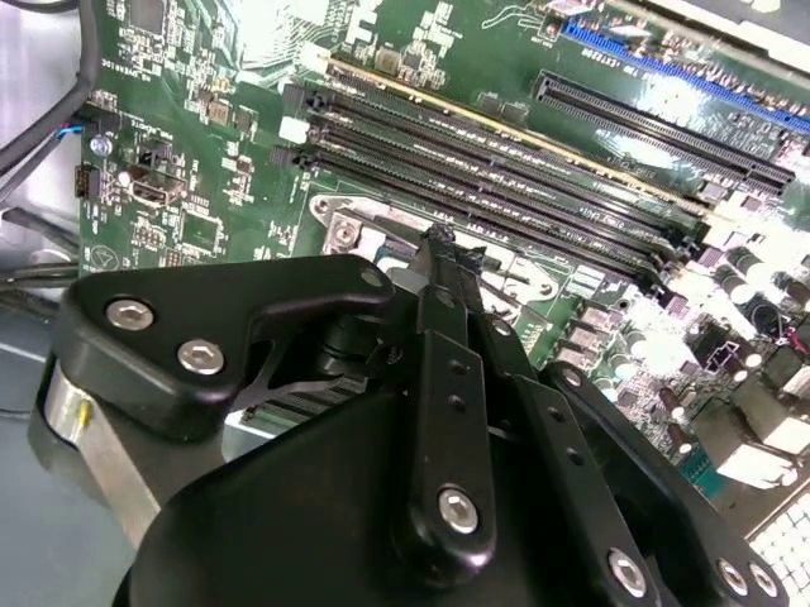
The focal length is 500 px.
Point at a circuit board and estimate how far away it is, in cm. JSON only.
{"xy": [623, 158], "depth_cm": 17.5}
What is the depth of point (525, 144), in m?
0.171
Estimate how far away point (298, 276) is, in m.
0.100
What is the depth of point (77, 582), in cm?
17.0
